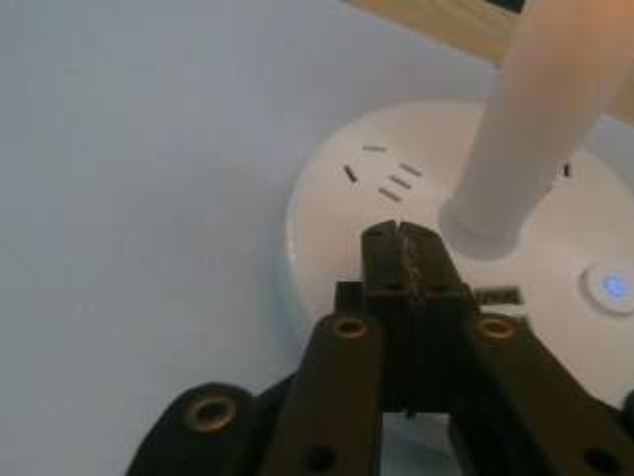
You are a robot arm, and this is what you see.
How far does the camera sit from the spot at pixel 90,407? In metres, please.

0.128 m

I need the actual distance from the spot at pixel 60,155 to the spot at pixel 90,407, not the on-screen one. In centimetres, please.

10.3 cm

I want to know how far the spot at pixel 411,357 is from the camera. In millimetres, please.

73 mm

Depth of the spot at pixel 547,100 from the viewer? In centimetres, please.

7.7 cm

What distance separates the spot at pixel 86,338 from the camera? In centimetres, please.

13.9 cm

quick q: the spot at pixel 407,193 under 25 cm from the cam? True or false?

true

